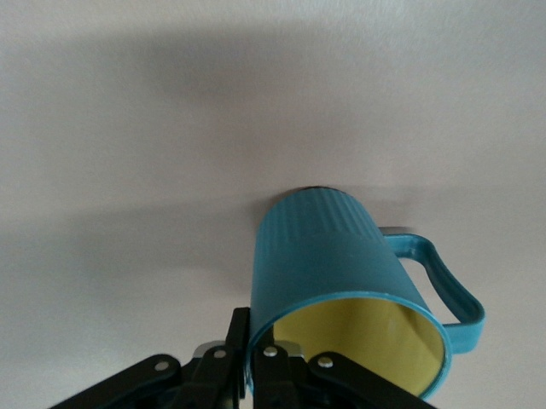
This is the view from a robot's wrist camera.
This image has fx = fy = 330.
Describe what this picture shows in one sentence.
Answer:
A blue mug with a yellow inside lies tipped over on a plain pale surface, with black gripper fingers at its rim.
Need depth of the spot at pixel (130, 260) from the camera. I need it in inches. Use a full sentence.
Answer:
The camera is separated from the spot at pixel (130, 260) by 8.8 inches.
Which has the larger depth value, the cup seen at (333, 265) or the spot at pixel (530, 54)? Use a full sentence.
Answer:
For the cup seen at (333, 265) versus the spot at pixel (530, 54), the deeper object is the spot at pixel (530, 54).
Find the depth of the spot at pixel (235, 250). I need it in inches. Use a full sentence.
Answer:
In camera coordinates, the spot at pixel (235, 250) has a depth of 8.6 inches.
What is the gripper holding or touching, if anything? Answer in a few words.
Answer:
The rim of a blue mug
